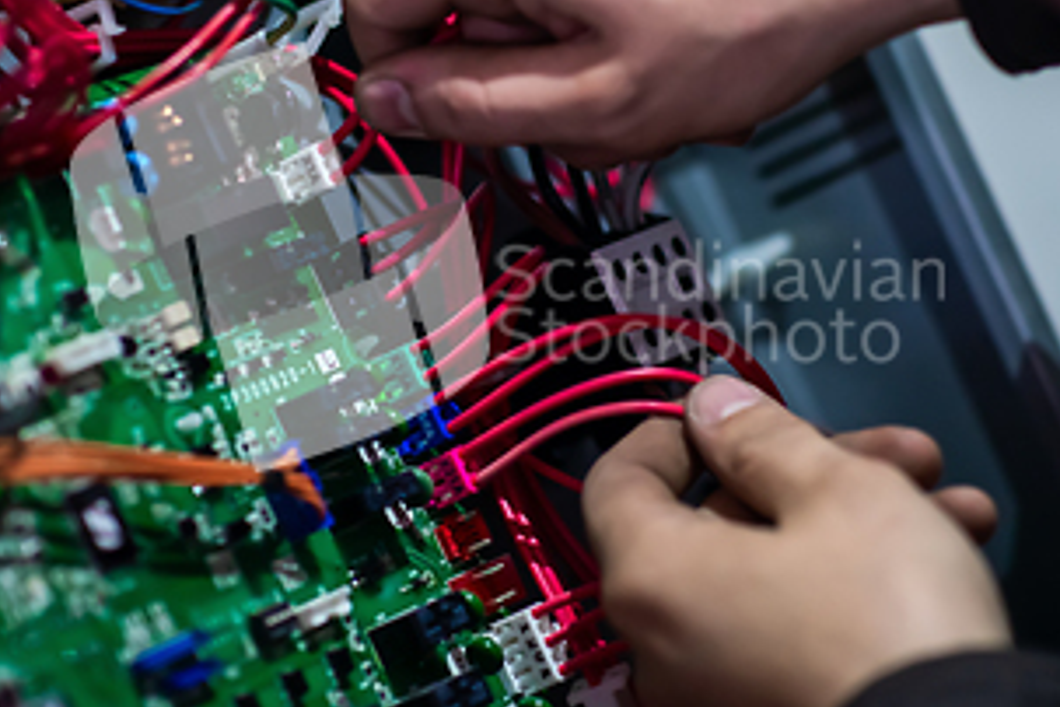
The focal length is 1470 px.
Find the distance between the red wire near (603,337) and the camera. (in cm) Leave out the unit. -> 34.4
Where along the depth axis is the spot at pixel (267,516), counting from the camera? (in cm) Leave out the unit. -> 29.3
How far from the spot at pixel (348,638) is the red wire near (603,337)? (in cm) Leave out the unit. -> 9.3
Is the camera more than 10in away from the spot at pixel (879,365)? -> Yes.
